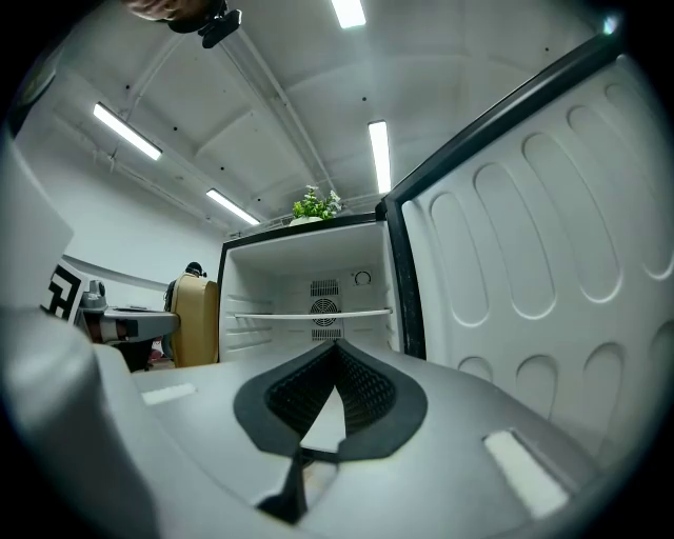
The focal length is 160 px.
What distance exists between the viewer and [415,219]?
0.605 ft

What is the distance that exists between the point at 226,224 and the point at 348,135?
334.6 cm

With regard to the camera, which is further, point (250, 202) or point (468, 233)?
point (250, 202)

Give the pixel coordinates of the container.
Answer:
[195, 321]

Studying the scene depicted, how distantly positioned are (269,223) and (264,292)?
3.533 meters

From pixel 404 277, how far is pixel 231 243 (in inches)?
15.49

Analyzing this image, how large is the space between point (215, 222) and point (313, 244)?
3.971 metres

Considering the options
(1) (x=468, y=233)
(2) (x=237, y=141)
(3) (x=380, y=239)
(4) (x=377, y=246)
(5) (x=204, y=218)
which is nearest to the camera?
(1) (x=468, y=233)

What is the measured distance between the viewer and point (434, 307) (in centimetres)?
15.5

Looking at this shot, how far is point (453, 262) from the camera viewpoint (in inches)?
5.78

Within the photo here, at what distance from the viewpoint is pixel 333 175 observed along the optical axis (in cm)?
286.4

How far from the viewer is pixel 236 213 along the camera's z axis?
260.1cm

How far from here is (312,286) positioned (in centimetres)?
49.5

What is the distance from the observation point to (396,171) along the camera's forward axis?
9.207 feet

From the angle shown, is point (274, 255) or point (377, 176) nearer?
point (274, 255)

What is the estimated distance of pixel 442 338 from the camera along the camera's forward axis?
0.142m

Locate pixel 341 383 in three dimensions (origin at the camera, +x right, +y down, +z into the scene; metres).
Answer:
(0.002, 0.079, 0.093)

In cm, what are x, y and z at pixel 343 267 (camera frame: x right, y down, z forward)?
(1.7, 0.6, 47.5)

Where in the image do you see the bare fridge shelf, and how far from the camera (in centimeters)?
(314, 316), 30.4 centimeters
